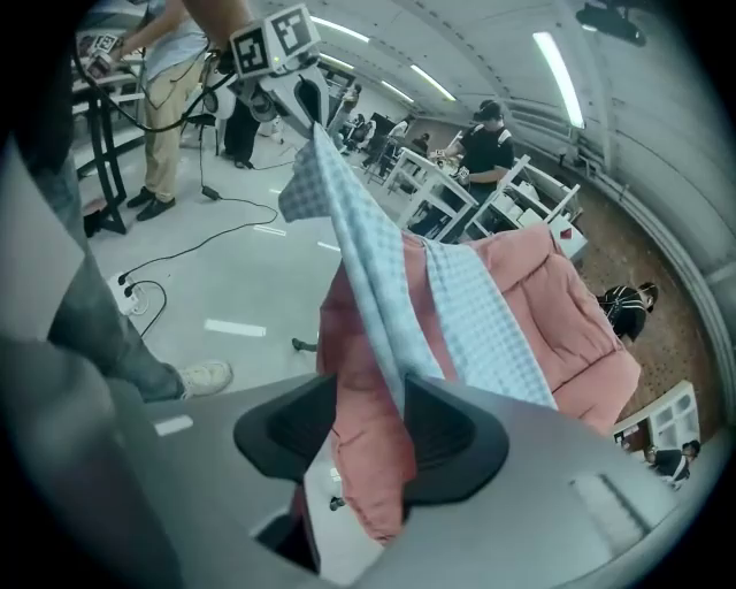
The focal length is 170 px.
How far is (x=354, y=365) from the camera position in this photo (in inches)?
10.99

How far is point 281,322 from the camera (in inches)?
27.33

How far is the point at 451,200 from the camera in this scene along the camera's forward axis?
5.369 ft

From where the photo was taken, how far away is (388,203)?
8.410ft

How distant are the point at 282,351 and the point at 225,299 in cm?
33.6

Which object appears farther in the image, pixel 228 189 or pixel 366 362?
pixel 228 189

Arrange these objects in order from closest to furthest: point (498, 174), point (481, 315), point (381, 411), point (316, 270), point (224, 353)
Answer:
point (381, 411) → point (481, 315) → point (224, 353) → point (316, 270) → point (498, 174)

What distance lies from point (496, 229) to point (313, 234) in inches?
112.02

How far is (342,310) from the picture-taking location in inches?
12.15

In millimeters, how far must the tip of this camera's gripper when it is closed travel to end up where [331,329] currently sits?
204

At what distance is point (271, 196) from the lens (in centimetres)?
120.2

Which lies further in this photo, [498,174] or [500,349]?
[498,174]

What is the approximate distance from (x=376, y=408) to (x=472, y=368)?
0.567 feet

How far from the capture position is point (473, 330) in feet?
0.988

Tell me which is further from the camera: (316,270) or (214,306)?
(316,270)

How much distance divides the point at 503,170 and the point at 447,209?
70.0 cm

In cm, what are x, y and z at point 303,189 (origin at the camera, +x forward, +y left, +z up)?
(26.3, 11.7, 17.2)

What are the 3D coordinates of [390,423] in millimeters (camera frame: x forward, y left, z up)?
(259, -34, -239)

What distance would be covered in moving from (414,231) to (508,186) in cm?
193.3

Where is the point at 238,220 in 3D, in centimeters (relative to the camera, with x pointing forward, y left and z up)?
(88.9, 83.2, 43.0)

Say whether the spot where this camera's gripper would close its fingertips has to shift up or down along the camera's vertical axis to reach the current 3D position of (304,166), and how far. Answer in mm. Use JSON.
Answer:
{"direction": "up", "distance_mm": 250}

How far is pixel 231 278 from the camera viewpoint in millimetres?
677

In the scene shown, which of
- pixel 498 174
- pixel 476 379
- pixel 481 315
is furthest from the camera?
pixel 498 174

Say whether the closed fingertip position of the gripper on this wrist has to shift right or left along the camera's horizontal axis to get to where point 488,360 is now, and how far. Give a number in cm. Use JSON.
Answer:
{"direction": "right", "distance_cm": 22.8}

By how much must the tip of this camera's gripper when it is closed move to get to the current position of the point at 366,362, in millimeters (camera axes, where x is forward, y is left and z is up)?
(180, 1, -76)

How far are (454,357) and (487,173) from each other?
1880mm

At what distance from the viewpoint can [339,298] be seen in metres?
0.305
